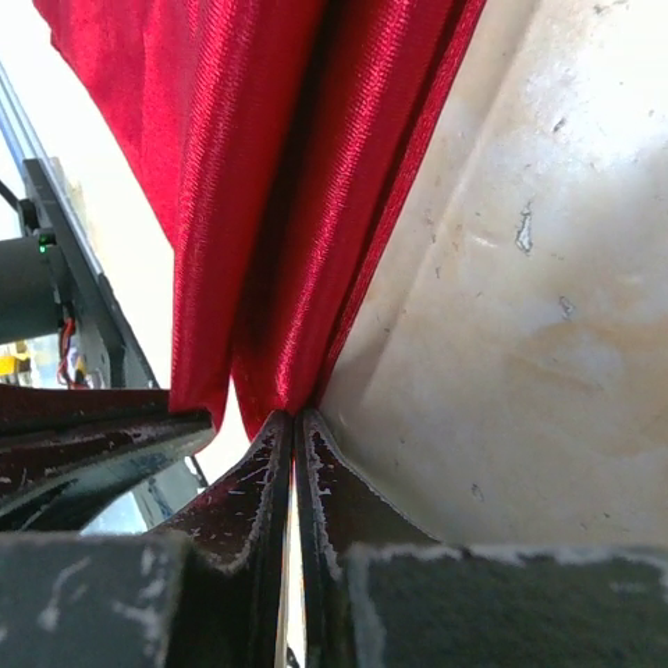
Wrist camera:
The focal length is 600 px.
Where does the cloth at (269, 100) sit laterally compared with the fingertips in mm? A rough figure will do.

The lateral move that lines the hand up with the cloth is 3 mm to the left.

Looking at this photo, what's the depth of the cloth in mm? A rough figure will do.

In this image, the depth of the cloth is roughly 94 mm.

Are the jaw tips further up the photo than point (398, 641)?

Yes.

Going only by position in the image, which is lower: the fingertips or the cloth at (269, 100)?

In the image, the fingertips appear lower than the cloth at (269, 100).

